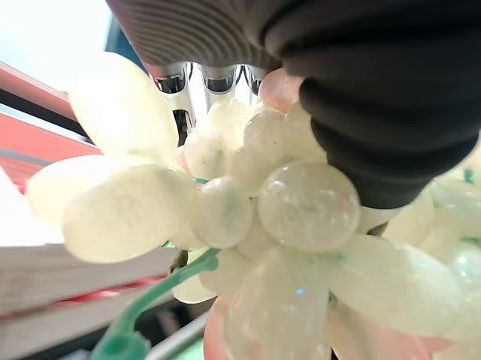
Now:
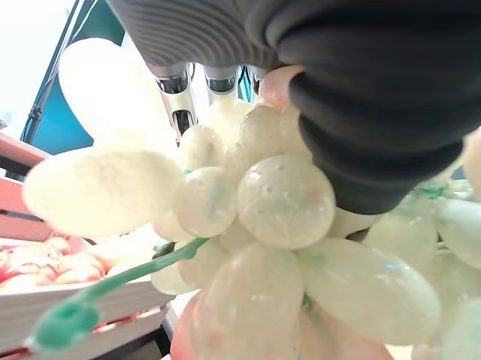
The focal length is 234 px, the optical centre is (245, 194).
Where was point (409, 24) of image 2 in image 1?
on the gripper
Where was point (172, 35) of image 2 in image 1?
on the gripper
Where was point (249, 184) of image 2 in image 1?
moved
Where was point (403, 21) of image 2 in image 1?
on the gripper
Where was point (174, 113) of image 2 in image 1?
on the gripper
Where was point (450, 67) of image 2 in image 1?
on the gripper
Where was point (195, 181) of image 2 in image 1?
moved
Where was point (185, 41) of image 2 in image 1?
on the gripper
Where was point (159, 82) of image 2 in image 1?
on the gripper
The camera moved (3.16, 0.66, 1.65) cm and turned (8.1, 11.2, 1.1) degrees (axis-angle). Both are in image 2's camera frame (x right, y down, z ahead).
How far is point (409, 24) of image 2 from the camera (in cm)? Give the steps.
In image 1: it moves with the camera, so can't triangulate
Estimated depth ≈ 4.1 cm
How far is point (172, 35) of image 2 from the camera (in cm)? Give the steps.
In image 1: it moves with the camera, so can't triangulate
Estimated depth ≈ 7.0 cm
